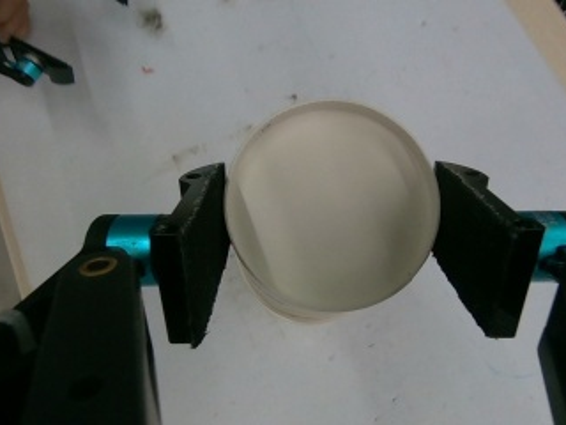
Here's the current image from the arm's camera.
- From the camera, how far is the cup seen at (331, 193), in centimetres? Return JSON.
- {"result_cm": 10.3}
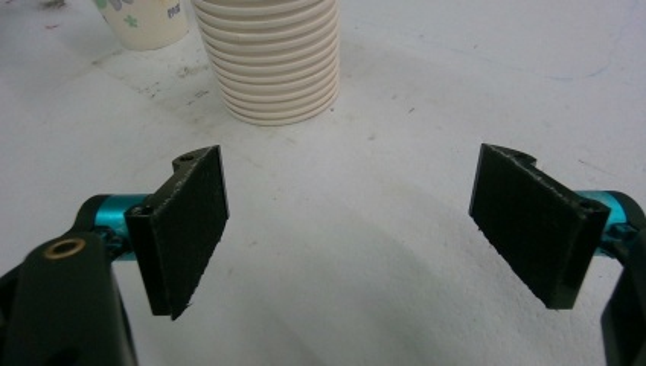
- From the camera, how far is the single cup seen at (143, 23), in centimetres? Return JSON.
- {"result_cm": 23.2}
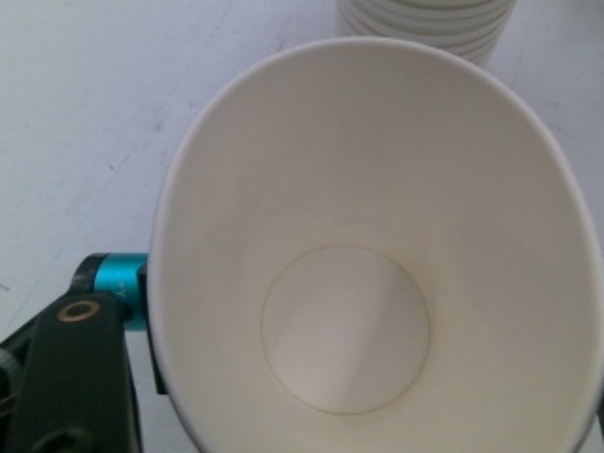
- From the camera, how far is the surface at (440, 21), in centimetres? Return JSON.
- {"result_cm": 14.3}
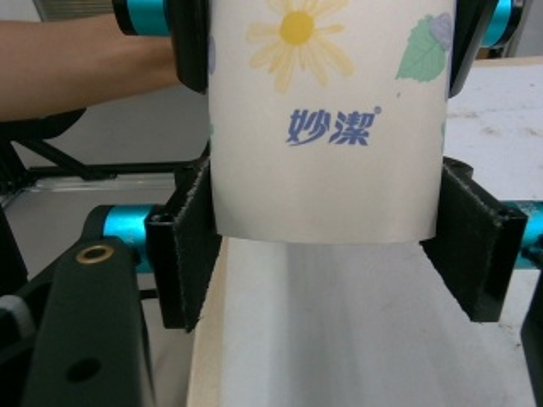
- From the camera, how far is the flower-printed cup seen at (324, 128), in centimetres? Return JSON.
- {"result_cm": 7.7}
